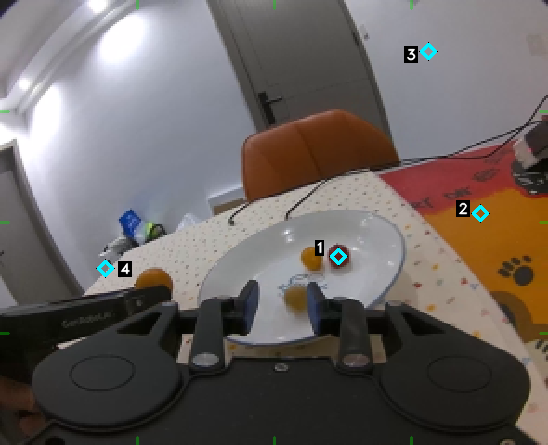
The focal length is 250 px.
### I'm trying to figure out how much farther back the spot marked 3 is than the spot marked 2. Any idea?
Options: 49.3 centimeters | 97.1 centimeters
49.3 centimeters

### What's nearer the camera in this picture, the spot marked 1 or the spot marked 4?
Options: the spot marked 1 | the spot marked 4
the spot marked 1

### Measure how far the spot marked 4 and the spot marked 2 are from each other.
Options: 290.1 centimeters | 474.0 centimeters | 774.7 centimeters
290.1 centimeters

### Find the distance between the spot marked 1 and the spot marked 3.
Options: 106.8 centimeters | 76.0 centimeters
106.8 centimeters

